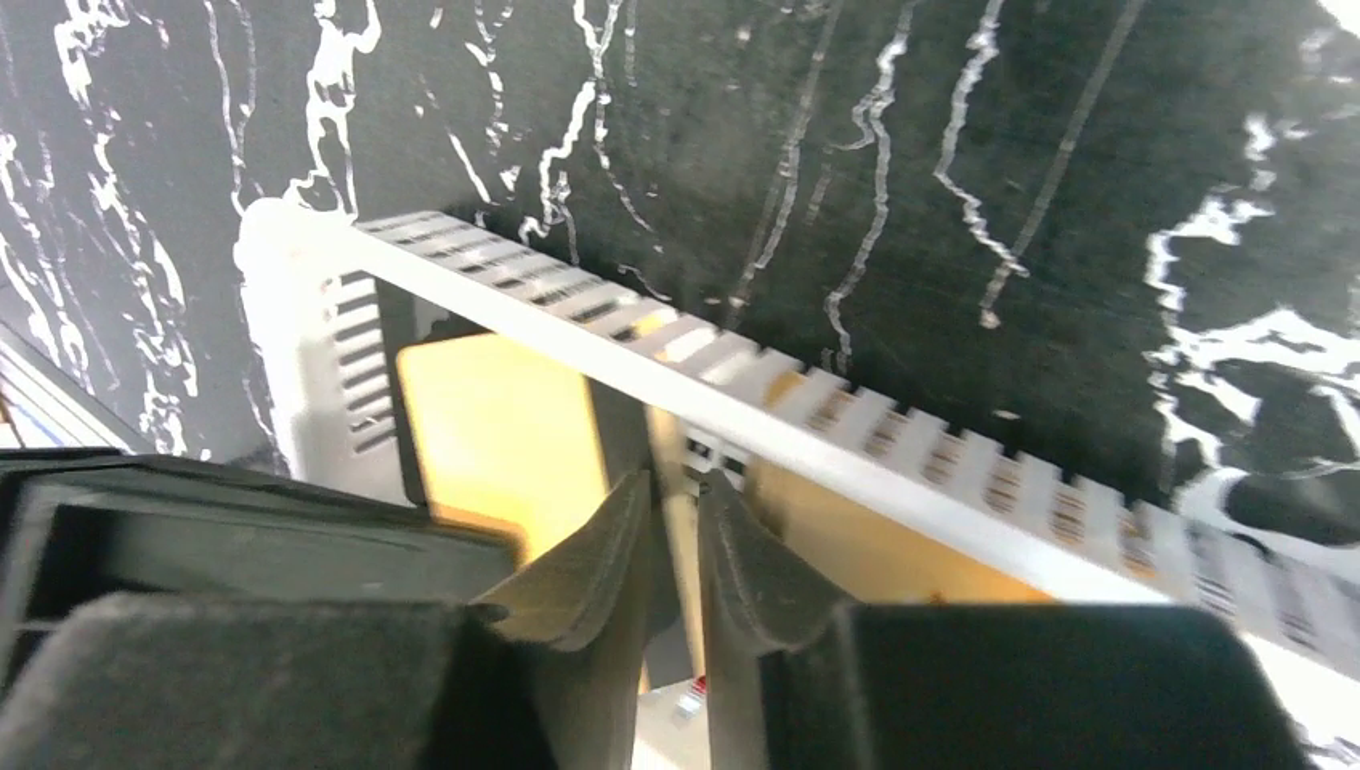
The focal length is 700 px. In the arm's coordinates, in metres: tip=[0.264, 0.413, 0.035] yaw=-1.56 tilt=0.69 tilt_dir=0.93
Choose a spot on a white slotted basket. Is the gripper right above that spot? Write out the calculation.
White slotted basket: pixel (1092, 549)
Where the gripper would land: (672, 481)
Gap right in the picture ≈ 0.076 m
Gap up in the picture ≈ 0.022 m (measured in the arm's xy plane; from this camera angle, the point appears below the landing spot)
Picture right, in the arm's axes = (cos(yaw), sin(yaw)) = (cos(-1.56), sin(-1.56)) = (0.011, -1.000)
Picture up, in the arm's axes = (-sin(yaw), cos(yaw)) = (1.000, 0.011)
Move = gap right × picture right + gap up × picture up = 0.076 × (0.011, -1.000) + 0.022 × (1.000, 0.011) = (0.023, -0.076) m
New position = tip + move = (0.264, 0.413) + (0.023, -0.076) = (0.287, 0.337) m
Length of the move = √(0.023² + (-0.076)²) = 0.079 m
Lined up (within 0.02 m)? 0.079 ≥ 0.02, so no
